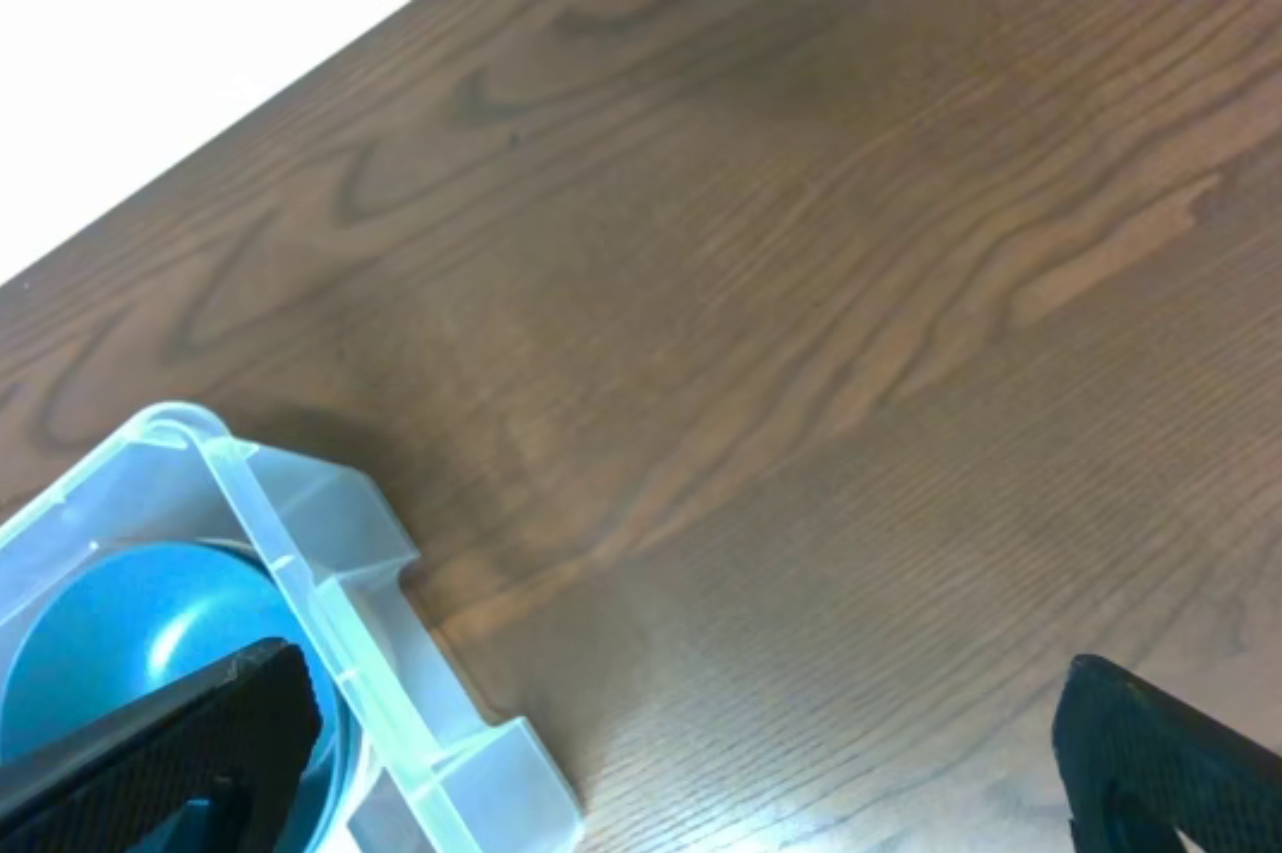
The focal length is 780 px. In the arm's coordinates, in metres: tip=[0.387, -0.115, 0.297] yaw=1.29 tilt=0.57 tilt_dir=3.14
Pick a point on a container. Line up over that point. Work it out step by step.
Container: at (470, 799)
Where the gripper would land: (782, 568)
Error right in the image ≈ -0.124 m
Error up in the image ≈ -0.091 m
Image right, in the arm's axes = (cos(yaw), sin(yaw)) = (cos(1.29), sin(1.29)) = (0.277, 0.961)
Image up, in the arm's axes = (-sin(yaw), cos(yaw)) = (-0.961, 0.277)
Move = error right * image right + error up * image up = -0.124 * (0.277, 0.961) + (-0.091) * (-0.961, 0.277) = (0.053, -0.144) m
New position = tip + move = (0.387, -0.115) + (0.053, -0.144) = (0.440, -0.259) m
Distance to move = sqrt(0.053^2 + (-0.144)^2) = 0.153 m
Lined up already (within 0.02 m)? 0.153 >= 0.02, so no
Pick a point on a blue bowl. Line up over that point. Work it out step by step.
Blue bowl: at (171, 602)
Where the gripper would land: (782, 568)
Error right in the image ≈ -0.305 m
Error up in the image ≈ -0.019 m
Image right, in the arm's axes = (cos(yaw), sin(yaw)) = (cos(1.29), sin(1.29)) = (0.277, 0.961)
Image up, in the arm's axes = (-sin(yaw), cos(yaw)) = (-0.961, 0.277)
Move = error right * image right + error up * image up = -0.305 * (0.277, 0.961) + (-0.019) * (-0.961, 0.277) = (-0.066, -0.298) m
New position = tip + move = (0.387, -0.115) + (-0.066, -0.298) = (0.321, -0.413) m
Distance to move = sqrt((-0.066)^2 + (-0.298)^2) = 0.305 m
Lined up already (within 0.02 m)? 0.305 >= 0.02, so no
